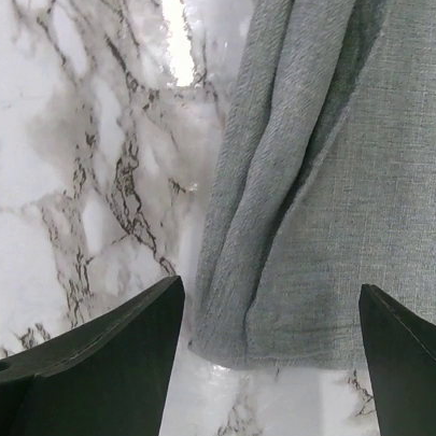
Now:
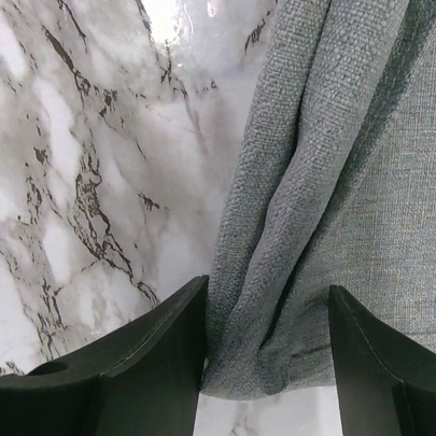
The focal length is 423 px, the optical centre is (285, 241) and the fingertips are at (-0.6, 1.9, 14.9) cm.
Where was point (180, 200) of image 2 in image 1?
[202, 187]
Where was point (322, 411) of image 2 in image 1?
[322, 395]
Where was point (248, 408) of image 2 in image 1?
[249, 387]
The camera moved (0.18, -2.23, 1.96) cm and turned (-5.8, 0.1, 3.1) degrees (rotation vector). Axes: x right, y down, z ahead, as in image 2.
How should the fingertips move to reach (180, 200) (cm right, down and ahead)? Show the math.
In image 1: (202, 187)
Lens distortion: small
Corrected for the turn = (202, 187) rotated by (5.8, -0.1, -3.1) degrees = (196, 147)
Parallax in y = 147 − 200 = -53 px
Pixels from centre = 147 − 241 = -94 px
Depth = (focal length × move down − pixels from centre × move ahead) / parallax = (423 × (-2.23) − (-94) × 1.96) / (-53) = (-943.29 − (-184.24)) / (-53) = -759.05 / (-53) = 14.3 cm
Right of the camera = (x − centre x) × depth / focal length = (180 − 285) × 14.3 / 423 = -3.5 cm
Down from the camera = (y − centre y) × depth / focal length = (200 − 241) × 14.3 / 423 = -1.4 cm
From the fingertips = (right, down, depth) − fingertips = (-3.5, -1.4, 14.3) − (-0.6, 1.9, 14.9) = (-2.9, -3.3, -0.6) cm
Would closing now pinch that exact spot? no
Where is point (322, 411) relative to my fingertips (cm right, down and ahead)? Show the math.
In image 1: (322, 395)
Lens distortion: small
Corrected for the turn = (322, 395) rotated by (5.8, -0.1, -3.1) degrees = (327, 346)
Parallax in y = 346 − 411 = -65 px
Pixels from centre = 346 − 241 = 105 px
Depth = (focal length × move down − pixels from centre × move ahead) / parallax = (423 × (-2.23) − 105 × 1.96) / (-65) = (-943.29 − 205.8) / (-65) = -1149.09 / (-65) = 17.7 cm
Right of the camera = (x − centre x) × depth / focal length = (322 − 285) × 17.7 / 423 = 1.5 cm
Down from the camera = (y − centre y) × depth / focal length = (411 − 241) × 17.7 / 423 = 7.1 cm
From the fingertips = (right, down, depth) − fingertips = (1.5, 7.1, 17.7) − (-0.6, 1.9, 14.9) = (2.1, 5.2, 2.8) cm
Would closing now pinch that exact spot? no
